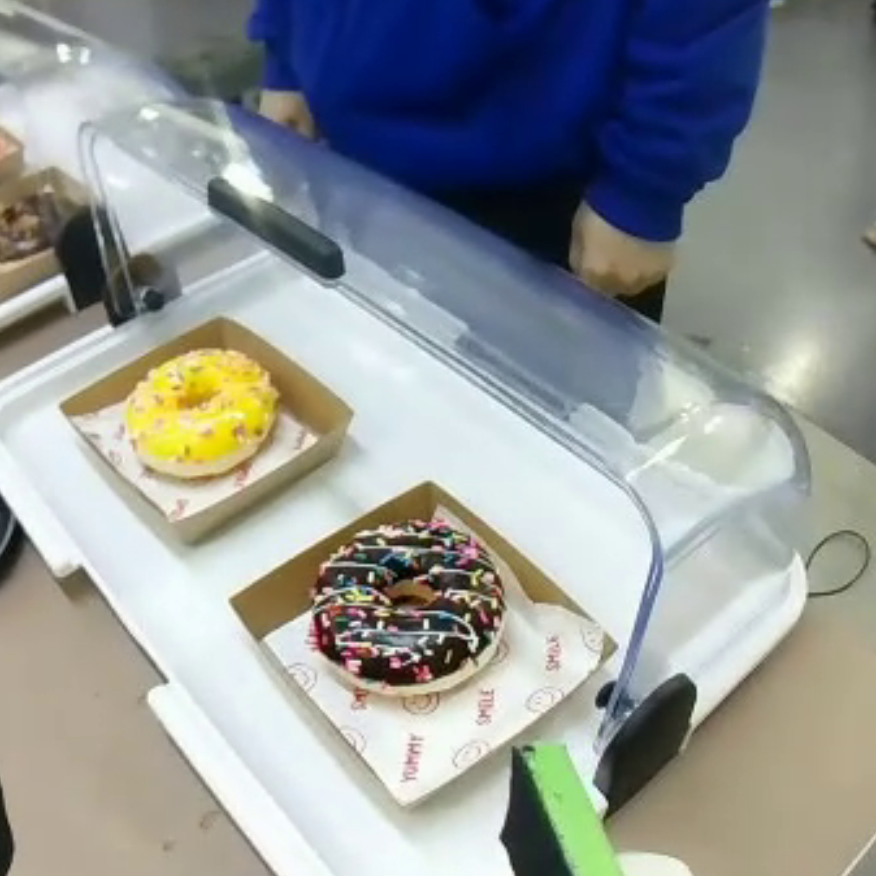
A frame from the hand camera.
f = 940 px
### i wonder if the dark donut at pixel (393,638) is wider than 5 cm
yes

